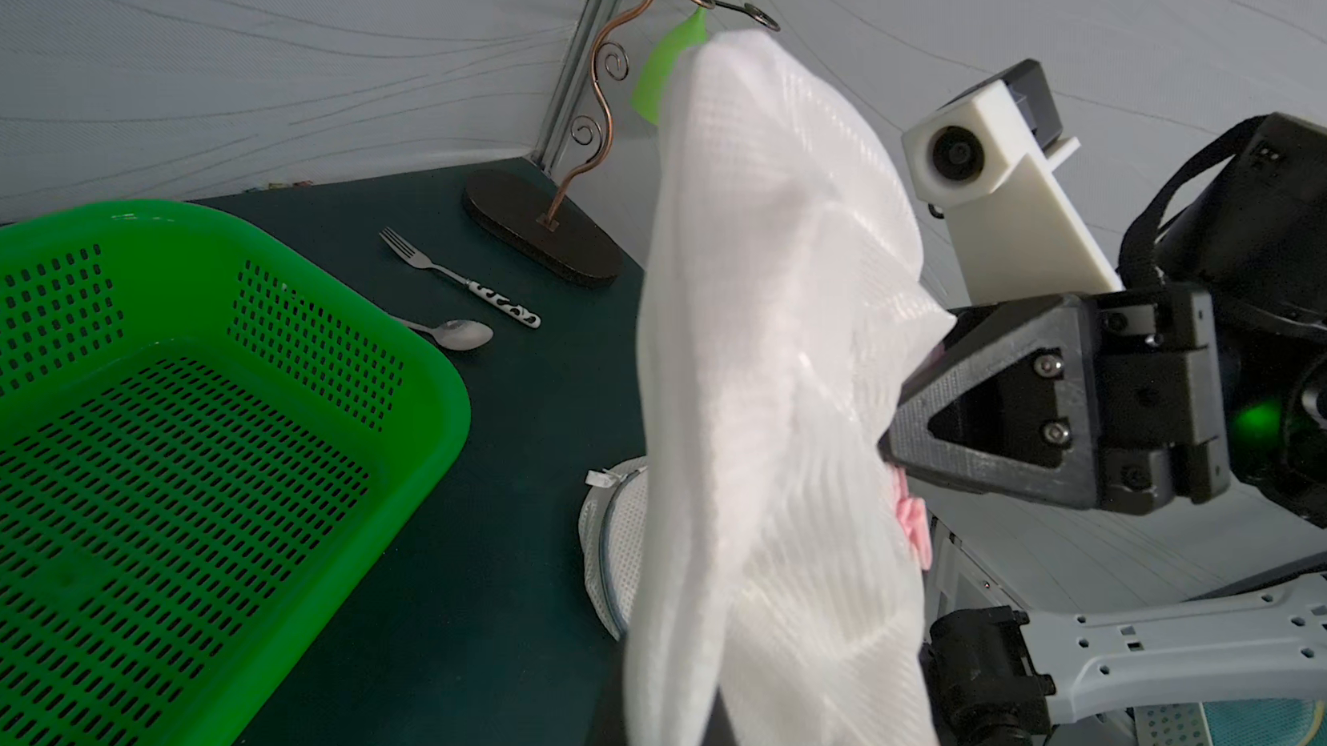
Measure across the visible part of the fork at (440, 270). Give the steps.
Actual size ≈ 18.4 cm
Opposite edges: (380, 235), (537, 327)
Apparent size = √((537 − 380)² + (327 − 235)²) = 182 px
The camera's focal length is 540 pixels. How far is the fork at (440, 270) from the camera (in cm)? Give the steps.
Distance = focal length × actual size / apparent size = 540 × 18.4 / 182 = 54.6 cm
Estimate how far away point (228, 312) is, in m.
0.39
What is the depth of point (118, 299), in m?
0.35
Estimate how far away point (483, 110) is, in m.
0.73
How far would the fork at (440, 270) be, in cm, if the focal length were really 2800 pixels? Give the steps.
Distance = focal length × actual size / apparent size = 2800 × 18.4 / 182 = 283.1 cm
